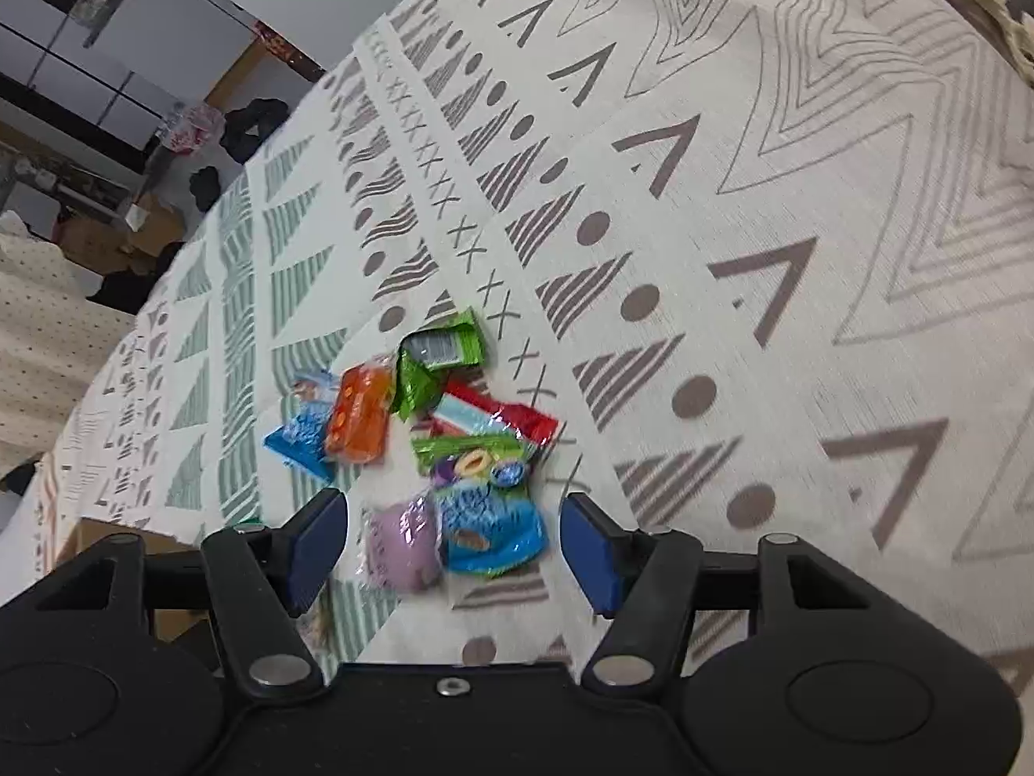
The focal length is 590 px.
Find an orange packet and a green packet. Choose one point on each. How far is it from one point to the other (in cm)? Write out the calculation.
Orange packet: pixel (360, 412), depth ~ 29.3 cm
Green packet: pixel (447, 345), depth ~ 27.1 cm
Gap in the image plane ~ 5.5 cm
Depth gap = 29.3 - 27.1 = 2.2 cm
Straight-line distance = sqrt(gap in the image plane**2 + depth gap**2) = sqrt(5.5**2 + 2.2**2) = 5.9 cm
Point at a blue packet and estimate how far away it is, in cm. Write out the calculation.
Location: (491, 529)
Opposite edges: (442, 535), (540, 516)
Size in pixels = sqrt((540 - 442)**2 + (535 - 516)**2) = 100 px
Actual size ~ 3.9 cm
Depth = focal length * actual size / size in pixels = 590 * 3.9 / 100 = 23.0 cm
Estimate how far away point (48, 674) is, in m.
0.046
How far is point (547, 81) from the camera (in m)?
0.303
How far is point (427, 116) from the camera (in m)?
0.380
